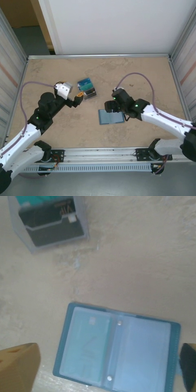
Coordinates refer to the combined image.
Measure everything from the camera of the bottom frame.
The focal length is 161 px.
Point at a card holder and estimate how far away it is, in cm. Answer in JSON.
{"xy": [143, 355], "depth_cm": 20.6}
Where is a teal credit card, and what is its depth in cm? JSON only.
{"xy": [86, 347], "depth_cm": 22.1}
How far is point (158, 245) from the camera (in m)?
0.241
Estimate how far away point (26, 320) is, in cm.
25.4
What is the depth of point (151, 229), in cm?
24.9
